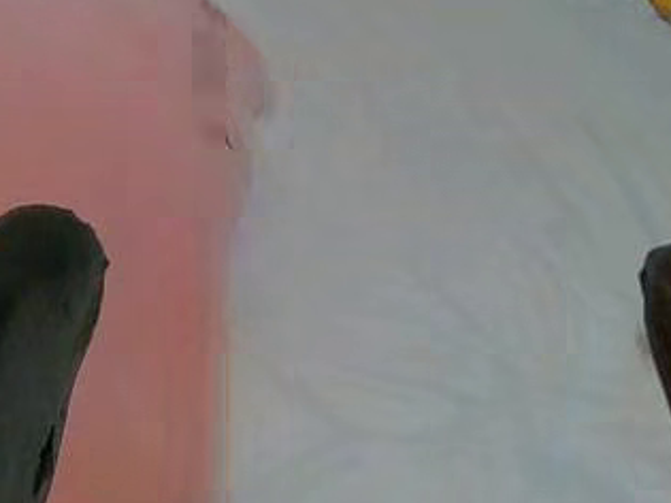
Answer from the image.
(1) Need depth of pixel (x=657, y=180) from the camera.
A) 200mm
B) 295mm
C) 434mm
D) 638mm
Solution: D) 638mm
(2) Depth check: is pixel (x=256, y=241) in front of pixel (x=3, y=307) from the camera's point of view?
A) Yes
B) No
Solution: B) No
(3) need distance pixel (x=384, y=22) to pixel (x=45, y=320)
A) 676mm
B) 207mm
C) 374mm
D) 1221mm
Solution: A) 676mm
(4) Give the 3D distance separating pixel (x=3, y=307) and pixel (x=256, y=241).
A) 796mm
B) 527mm
C) 349mm
Solution: C) 349mm
(5) How much farther into the scene does pixel (x=384, y=22) lie than pixel (x=45, y=320)?
A) 909mm
B) 642mm
Solution: B) 642mm
(6) What's the z-distance of pixel (x=173, y=214) from the camera?
A) 166mm
B) 416mm
C) 657mm
D) 263mm
Solution: D) 263mm
(7) What's the distance from my viewpoint to pixel (x=663, y=335)?
A) 14mm
B) 102mm
C) 27mm
D) 53mm
Solution: B) 102mm
(8) how far between pixel (x=663, y=335) and pixel (x=657, y=180)
A) 83mm
B) 301mm
C) 574mm
D) 158mm
Solution: C) 574mm
